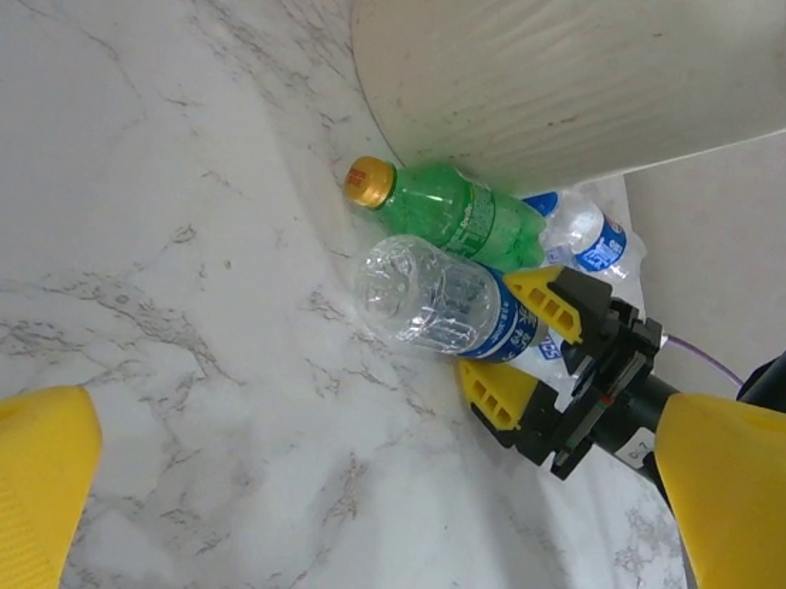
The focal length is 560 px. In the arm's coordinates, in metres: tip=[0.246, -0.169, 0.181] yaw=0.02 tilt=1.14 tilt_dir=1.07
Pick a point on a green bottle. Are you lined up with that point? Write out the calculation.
Green bottle: pixel (427, 202)
Going straight down, the gripper lands at: (37, 441)
Offset right in the image ≈ 0.178 m
Offset up in the image ≈ 0.151 m
Image right, in the arm's axes = (cos(yaw), sin(yaw)) = (cos(0.02), sin(0.02)) = (1.000, 0.020)
Image up, in the arm's axes = (-sin(yaw), cos(yaw)) = (-0.020, 1.000)
Move = offset right × image right + offset up × image up = 0.178 × (1.000, 0.020) + 0.151 × (-0.020, 1.000) = (0.175, 0.155) m
Target = tip + move = (0.246, -0.169) + (0.175, 0.155) = (0.421, -0.014) m
Length of the move = √(0.175² + 0.155²) = 0.234 m
Lined up (within 0.02 m)? 0.234 ≥ 0.02, so no
